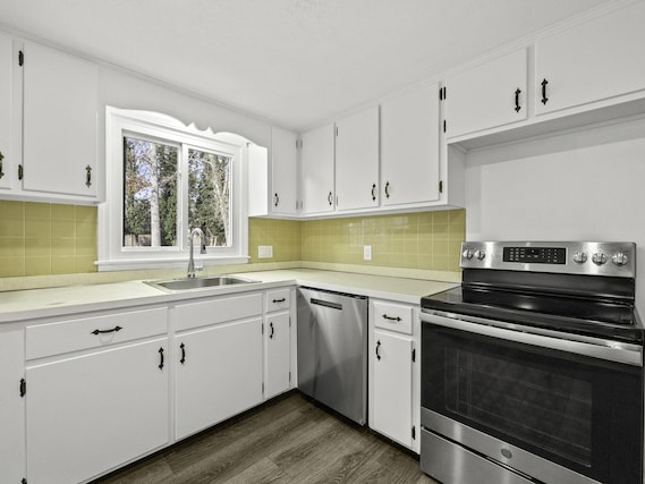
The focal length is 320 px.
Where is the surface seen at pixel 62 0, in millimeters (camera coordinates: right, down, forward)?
(-1147, -1064, 1376)

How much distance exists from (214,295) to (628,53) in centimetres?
231

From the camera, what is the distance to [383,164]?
2.28 metres

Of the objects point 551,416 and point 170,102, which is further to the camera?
point 170,102

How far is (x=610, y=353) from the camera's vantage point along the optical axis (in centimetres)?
112

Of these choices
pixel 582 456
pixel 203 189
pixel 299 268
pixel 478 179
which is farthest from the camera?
pixel 299 268

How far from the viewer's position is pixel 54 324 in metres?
1.36

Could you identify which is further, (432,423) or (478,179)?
(478,179)

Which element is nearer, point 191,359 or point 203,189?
point 191,359

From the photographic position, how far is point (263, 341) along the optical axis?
2.17m

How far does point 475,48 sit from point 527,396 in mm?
1735

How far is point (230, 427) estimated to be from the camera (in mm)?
2009

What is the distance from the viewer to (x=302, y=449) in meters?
1.82

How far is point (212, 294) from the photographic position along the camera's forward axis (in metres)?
1.89

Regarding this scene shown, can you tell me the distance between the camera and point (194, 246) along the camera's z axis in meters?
2.46

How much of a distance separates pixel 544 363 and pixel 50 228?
102 inches

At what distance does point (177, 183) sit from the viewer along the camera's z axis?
2438mm

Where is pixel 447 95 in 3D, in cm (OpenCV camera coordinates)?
(75, -88, 193)

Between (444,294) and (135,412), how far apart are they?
1724mm

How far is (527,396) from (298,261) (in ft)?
7.61

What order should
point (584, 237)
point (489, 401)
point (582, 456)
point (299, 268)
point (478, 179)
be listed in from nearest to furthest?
point (582, 456), point (489, 401), point (584, 237), point (478, 179), point (299, 268)

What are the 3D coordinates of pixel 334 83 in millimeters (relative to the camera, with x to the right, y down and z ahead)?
(80, -1055, 2108)

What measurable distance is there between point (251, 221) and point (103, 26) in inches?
65.7
